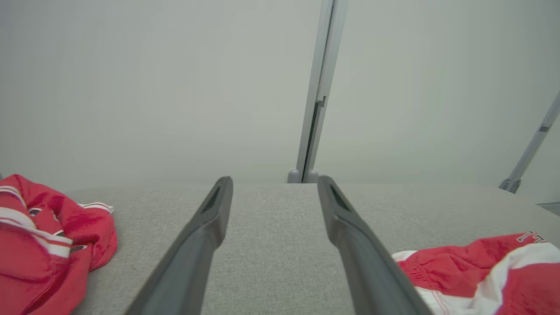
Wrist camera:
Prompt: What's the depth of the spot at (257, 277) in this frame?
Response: 23.7 cm

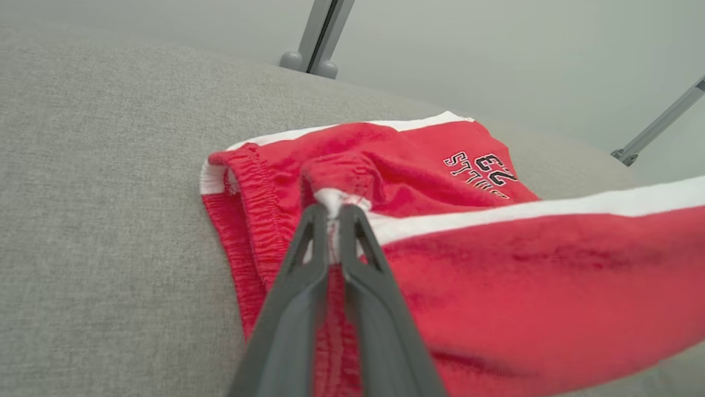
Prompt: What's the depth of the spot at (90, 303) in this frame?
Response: 15.3 cm

